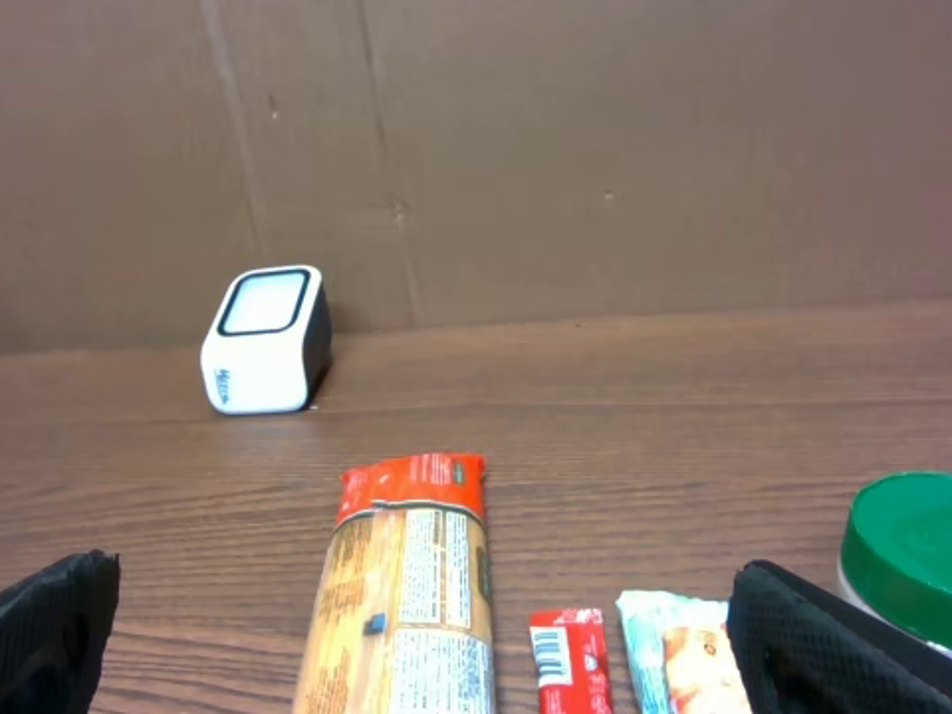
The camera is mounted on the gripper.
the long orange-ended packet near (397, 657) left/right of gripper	left
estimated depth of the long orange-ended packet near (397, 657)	263 mm
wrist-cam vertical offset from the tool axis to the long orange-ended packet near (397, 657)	down 151 mm
